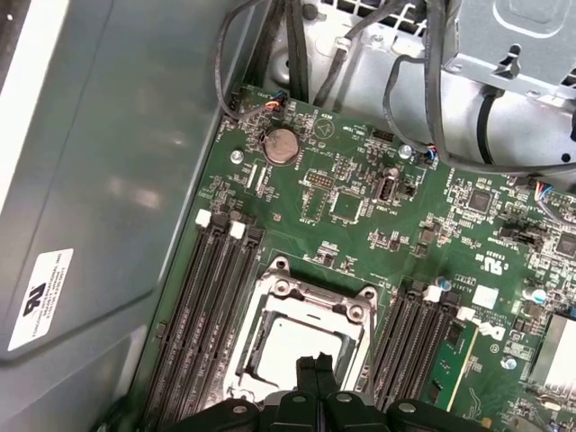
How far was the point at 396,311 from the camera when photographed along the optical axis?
0.208 meters

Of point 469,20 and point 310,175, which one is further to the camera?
point 310,175

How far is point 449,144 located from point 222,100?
0.143 metres

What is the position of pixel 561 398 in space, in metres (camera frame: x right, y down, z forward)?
(0.163, 0.105, 0.210)

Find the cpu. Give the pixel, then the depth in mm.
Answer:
(285, 348), 208 mm

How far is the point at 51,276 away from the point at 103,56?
6.7 centimetres

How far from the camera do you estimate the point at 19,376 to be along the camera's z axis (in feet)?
0.362

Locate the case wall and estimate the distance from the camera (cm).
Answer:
(100,179), 11.7 cm

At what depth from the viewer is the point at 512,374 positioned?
0.212m

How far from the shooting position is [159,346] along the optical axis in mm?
216

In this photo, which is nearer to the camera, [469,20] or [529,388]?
[469,20]

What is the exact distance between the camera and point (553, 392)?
210 mm

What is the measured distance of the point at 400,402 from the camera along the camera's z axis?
0.327 ft

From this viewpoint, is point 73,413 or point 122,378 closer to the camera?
point 73,413

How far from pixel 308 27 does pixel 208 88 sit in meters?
0.092

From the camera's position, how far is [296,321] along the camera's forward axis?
0.208 metres

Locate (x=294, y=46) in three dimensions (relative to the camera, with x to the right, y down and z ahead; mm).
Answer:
(5, -109, 221)

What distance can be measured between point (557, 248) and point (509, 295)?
0.130 ft

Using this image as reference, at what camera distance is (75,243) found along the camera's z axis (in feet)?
0.379
